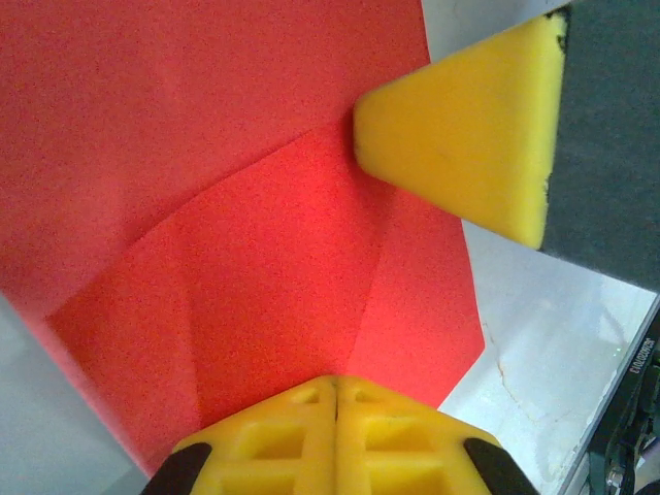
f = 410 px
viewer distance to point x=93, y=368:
6 centimetres.
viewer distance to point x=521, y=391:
17 centimetres.
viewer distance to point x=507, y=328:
16 centimetres.
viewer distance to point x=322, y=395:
8 centimetres.
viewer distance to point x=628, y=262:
6 centimetres.
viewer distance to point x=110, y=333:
6 centimetres.
